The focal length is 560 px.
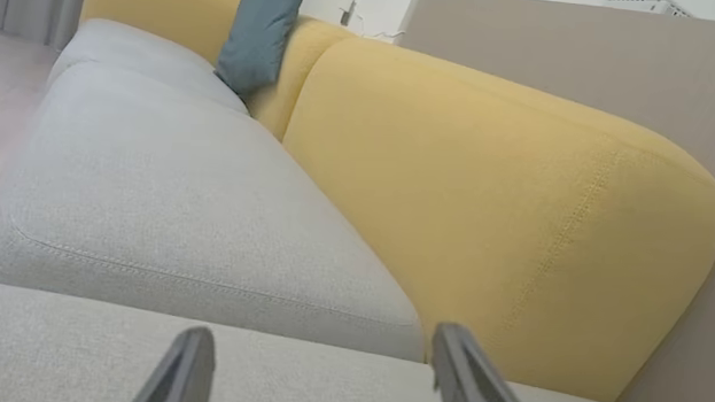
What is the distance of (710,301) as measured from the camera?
824mm

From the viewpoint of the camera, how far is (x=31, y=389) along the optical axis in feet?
0.926

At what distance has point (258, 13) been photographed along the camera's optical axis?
195.0 cm

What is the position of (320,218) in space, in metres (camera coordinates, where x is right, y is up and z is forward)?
(-0.059, -0.030, 0.916)

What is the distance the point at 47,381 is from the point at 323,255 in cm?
47.9

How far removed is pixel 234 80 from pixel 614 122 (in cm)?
143.9

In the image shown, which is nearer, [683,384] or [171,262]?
[171,262]

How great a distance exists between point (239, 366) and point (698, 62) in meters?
0.933

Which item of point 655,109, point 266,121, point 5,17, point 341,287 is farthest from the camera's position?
point 5,17

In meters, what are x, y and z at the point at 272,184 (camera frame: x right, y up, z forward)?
(-0.143, 0.027, 0.960)

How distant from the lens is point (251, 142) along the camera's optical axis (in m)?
1.226

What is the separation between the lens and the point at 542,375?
0.763 m

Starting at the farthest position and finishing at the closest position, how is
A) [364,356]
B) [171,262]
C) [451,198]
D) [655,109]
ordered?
1. [655,109]
2. [451,198]
3. [171,262]
4. [364,356]

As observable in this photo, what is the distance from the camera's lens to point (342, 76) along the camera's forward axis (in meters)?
1.423

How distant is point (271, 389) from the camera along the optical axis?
37.9cm

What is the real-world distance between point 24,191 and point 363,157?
694mm

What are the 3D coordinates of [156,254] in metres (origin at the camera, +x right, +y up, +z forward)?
(-0.215, -0.056, 0.590)

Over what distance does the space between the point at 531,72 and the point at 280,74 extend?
2.645ft

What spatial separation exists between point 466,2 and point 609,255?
1148 millimetres

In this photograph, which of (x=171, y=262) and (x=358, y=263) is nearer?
(x=171, y=262)

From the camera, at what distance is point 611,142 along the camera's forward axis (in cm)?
72.5

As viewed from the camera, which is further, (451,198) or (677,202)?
(451,198)

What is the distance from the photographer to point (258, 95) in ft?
6.357
